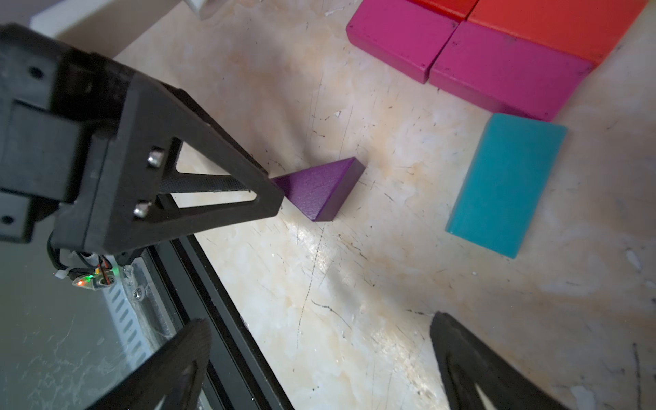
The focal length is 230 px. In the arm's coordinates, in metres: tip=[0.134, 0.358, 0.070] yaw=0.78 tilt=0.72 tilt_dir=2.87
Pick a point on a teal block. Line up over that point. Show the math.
Teal block: pixel (504, 189)
Spot straight below the gripper: (356, 295)
Gap right in the picture: about 0.077 m
Gap up in the picture: about 0.057 m
Picture right, in the arm's axes = (cos(yaw), sin(yaw)) = (cos(0.78), sin(0.78)) = (0.711, 0.703)
Picture up, in the arm's axes = (-sin(yaw), cos(yaw)) = (-0.703, 0.711)
Move = gap right * picture right + gap up * picture up = 0.077 * (0.711, 0.703) + 0.057 * (-0.703, 0.711) = (0.015, 0.095) m
Target = tip + move = (0.134, 0.358) + (0.015, 0.095) = (0.149, 0.453) m
Length of the move = sqrt(0.015^2 + 0.095^2) = 0.096 m
Lined up already (within 0.02 m)? 0.096 >= 0.02, so no
